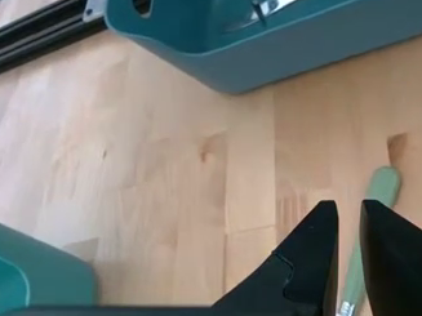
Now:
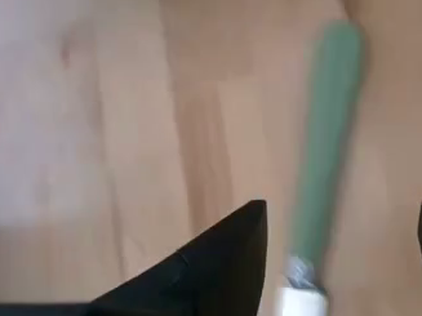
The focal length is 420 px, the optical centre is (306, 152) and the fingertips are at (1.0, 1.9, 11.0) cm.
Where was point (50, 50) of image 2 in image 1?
[193, 151]
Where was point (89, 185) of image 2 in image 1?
[208, 239]
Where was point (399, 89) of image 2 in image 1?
[417, 211]
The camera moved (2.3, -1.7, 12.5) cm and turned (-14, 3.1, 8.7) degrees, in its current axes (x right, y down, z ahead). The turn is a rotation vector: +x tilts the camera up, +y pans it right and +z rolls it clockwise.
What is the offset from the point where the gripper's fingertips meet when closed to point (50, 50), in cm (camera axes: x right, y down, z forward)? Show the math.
Same point in image 1: (193, 151)
Lens distortion: small
Corrected for the turn = (193, 151) rotated by (14, -3.1, -8.7) degrees = (158, 66)
Shift in x = 158 − 50 = 108 px
Pixels from centre = 158 − 306 = -148 px
Depth = (focal length × move right − pixels from centre × move ahead) / shift = (420 × 2.3 − (-148) × 12.5) / 108 = (966 − (-1850)) / 108 = 2816 / 108 = 26.1 cm
Right of the camera ≈ -16.1 cm
Down from the camera ≈ -6.4 cm
Offset = (right, down, depth) − fingertips = (-16.1, -6.4, 26.1) − (1.0, 1.9, 11.0) = (-17.1, -8.3, 15.1) cm
Between the fingers? no
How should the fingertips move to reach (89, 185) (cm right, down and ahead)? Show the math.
Same point in image 1: (208, 239)
Lens distortion: small
Corrected for the turn = (208, 239) rotated by (14, -3.1, -8.7) degrees = (193, 151)
Shift in x = 193 − 89 = 104 px
Pixels from centre = 193 − 306 = -113 px
Depth = (focal length × move right − pixels from centre × move ahead) / shift = (420 × 2.3 − (-113) × 12.5) / 104 = (966 − (-1412.5)) / 104 = 2378.5 / 104 = 22.9 cm
Right of the camera = (x − centre x) × depth / focal length = (89 − 306) × 22.9 / 420 = -11.8 cm
Down from the camera = (y − centre y) × depth / focal length = (185 − 152) × 22.9 / 420 = 1.8 cm
Offset = (right, down, depth) − fingertips = (-11.8, 1.8, 22.9) − (1.0, 1.9, 11.0) = (-12.8, -0.1, 11.9) cm
Between the fingers? no
